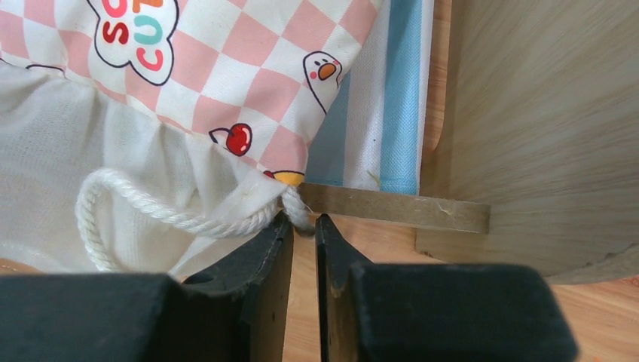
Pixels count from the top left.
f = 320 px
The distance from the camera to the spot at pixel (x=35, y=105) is 13.6cm.
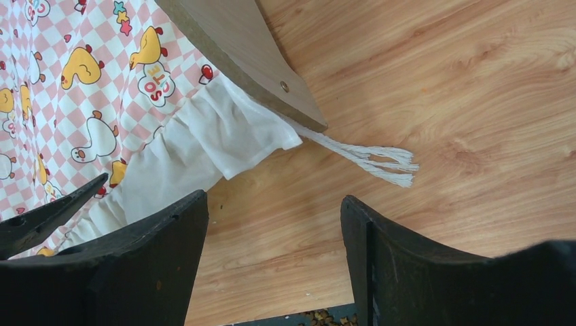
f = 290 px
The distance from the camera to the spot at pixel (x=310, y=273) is 34.6cm.
